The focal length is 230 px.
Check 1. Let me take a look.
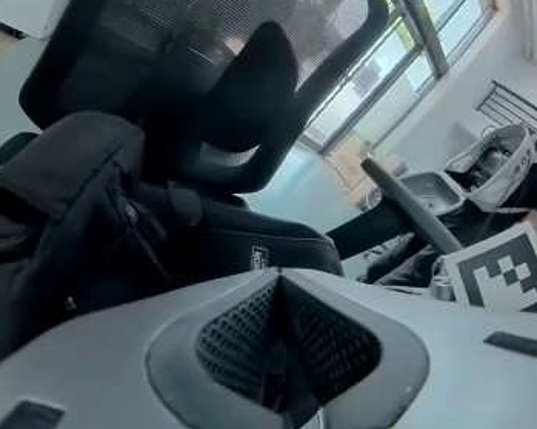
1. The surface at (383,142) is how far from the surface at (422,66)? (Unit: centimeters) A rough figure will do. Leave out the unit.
142
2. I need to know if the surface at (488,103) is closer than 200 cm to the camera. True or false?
False.
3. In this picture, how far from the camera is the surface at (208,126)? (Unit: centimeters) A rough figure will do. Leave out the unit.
38
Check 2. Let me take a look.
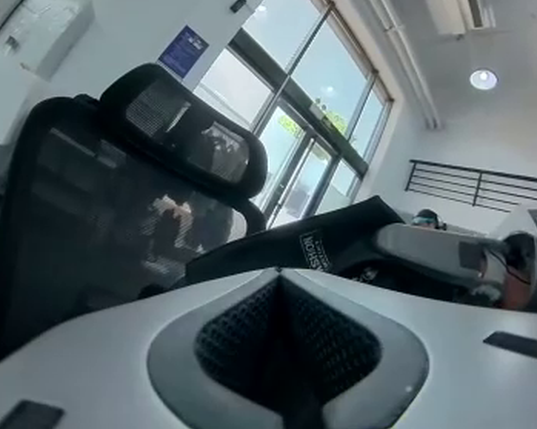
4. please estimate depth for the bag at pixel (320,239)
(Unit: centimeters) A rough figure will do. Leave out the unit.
17
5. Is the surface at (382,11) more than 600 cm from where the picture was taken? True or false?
False.
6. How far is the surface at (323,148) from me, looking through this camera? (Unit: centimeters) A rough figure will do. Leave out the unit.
352
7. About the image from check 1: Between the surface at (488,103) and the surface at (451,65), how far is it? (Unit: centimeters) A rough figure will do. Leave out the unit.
116
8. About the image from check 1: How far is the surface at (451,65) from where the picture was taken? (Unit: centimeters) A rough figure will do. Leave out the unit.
275
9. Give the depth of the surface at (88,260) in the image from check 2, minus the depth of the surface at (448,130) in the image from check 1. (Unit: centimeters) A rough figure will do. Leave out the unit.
-312
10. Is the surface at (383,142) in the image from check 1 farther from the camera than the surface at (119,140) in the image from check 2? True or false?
True.
